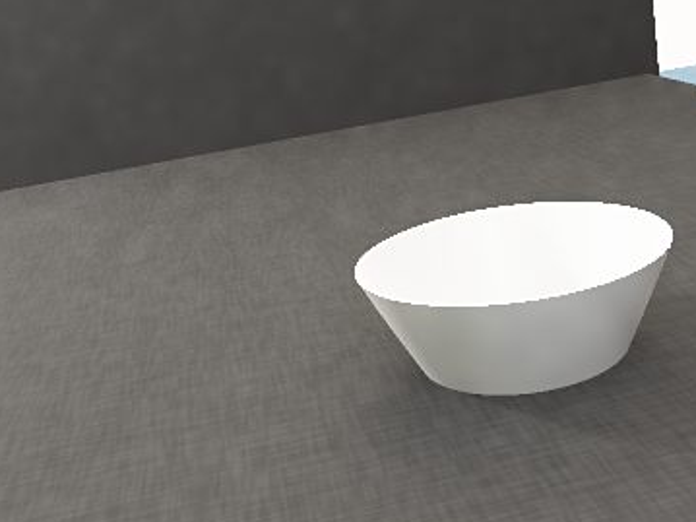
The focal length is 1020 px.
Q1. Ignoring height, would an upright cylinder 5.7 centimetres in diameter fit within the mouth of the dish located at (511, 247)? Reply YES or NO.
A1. YES

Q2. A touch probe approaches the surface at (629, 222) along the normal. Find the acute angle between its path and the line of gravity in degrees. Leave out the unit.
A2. 67

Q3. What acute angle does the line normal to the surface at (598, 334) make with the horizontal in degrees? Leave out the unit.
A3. 25

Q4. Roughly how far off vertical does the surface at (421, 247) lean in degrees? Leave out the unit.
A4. 24

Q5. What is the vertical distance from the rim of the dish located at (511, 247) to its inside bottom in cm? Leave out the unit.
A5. 4.1

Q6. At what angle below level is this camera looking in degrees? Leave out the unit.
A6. 17

